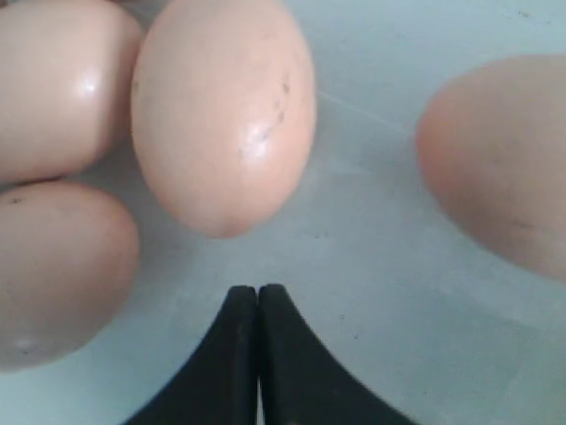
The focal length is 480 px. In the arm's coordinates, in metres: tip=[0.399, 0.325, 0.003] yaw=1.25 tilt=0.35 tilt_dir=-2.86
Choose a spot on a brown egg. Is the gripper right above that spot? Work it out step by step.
Brown egg: at (225, 110)
Spot straight below the gripper: (269, 299)
Offset right in the picture ≈ -0.004 m
Offset up in the picture ≈ 0.050 m
Picture right, in the arm's axes = (cos(yaw), sin(yaw)) = (cos(1.25), sin(1.25)) = (0.315, 0.949)
Picture up, in the arm's axes = (-sin(yaw), cos(yaw)) = (-0.949, 0.315)
Move = offset right × picture right + offset up × picture up = -0.004 × (0.315, 0.949) + 0.050 × (-0.949, 0.315) = (-0.049, 0.012) m
Goal = tip + move = (0.399, 0.325) + (-0.049, 0.012) = (0.350, 0.337) m
Distance to move = √((-0.049)² + 0.012²) = 0.050 m
Lined up (within 0.02 m)? 0.050 ≥ 0.02, so no
